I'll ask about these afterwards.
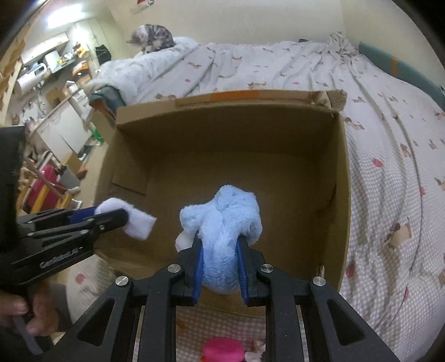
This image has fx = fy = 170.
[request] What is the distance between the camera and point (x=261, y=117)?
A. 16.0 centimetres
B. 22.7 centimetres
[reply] A.
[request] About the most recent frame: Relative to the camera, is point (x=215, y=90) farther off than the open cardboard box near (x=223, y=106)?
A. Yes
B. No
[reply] A.
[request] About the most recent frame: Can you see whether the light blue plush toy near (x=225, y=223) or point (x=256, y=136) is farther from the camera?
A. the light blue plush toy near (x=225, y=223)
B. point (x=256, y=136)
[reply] B.
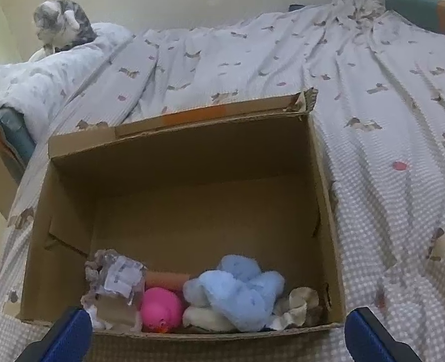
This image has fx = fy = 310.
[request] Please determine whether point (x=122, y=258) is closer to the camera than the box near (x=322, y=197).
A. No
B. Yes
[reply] A.
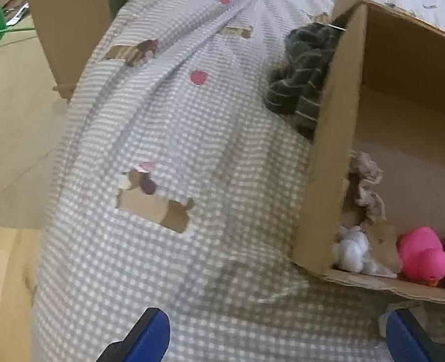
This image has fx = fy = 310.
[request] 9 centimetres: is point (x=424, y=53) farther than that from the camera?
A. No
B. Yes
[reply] B.
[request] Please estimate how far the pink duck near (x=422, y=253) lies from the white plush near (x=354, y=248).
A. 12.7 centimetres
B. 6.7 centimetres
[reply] B.
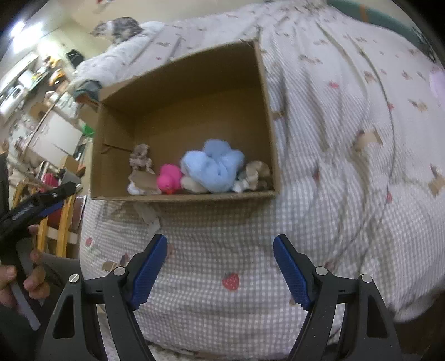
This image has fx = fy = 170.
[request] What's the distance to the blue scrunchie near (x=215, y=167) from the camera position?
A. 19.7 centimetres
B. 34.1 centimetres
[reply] A.
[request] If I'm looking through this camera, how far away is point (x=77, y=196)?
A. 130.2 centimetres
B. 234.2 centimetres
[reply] A.
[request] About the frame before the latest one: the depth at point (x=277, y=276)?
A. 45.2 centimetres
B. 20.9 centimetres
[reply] B.
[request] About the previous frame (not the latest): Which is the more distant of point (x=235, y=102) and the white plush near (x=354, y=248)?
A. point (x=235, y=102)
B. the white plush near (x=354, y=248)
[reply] A.
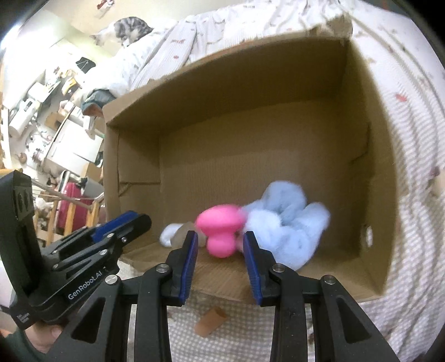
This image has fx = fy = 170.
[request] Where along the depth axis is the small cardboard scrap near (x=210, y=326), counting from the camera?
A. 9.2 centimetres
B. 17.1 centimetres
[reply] B.
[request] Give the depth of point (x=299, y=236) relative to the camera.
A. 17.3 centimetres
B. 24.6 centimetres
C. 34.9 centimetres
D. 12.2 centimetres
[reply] D.
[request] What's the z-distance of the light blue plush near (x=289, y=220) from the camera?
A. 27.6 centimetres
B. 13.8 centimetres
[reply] B.
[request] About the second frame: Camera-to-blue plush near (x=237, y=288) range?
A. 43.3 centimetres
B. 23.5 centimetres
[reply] B.
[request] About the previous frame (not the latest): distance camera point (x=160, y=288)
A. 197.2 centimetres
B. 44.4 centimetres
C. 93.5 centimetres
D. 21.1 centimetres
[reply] D.
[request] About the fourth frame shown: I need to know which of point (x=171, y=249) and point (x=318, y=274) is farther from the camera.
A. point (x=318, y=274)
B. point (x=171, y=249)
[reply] B.
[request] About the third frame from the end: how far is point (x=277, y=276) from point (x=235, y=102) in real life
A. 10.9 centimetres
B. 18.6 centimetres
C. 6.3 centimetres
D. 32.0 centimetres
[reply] B.
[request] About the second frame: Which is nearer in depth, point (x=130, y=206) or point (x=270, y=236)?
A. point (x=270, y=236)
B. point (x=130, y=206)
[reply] A.
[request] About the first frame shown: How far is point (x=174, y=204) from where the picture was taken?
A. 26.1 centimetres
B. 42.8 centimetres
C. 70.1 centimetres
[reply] A.
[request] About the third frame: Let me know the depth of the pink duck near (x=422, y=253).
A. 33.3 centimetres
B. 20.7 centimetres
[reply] B.
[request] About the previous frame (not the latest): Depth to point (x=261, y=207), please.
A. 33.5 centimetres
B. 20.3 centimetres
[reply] B.
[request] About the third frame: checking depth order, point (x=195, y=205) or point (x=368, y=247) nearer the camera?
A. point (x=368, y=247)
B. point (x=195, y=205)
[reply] A.
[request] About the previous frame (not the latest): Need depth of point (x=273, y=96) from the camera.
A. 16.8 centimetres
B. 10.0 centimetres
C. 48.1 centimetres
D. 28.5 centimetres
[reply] D.
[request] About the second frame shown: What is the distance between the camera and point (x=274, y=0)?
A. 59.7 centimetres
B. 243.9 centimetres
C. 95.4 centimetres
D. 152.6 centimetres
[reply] D.
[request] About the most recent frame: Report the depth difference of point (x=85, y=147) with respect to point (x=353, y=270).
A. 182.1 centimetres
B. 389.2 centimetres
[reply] A.
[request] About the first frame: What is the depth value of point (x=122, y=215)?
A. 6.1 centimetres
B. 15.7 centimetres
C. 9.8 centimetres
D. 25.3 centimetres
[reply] B.
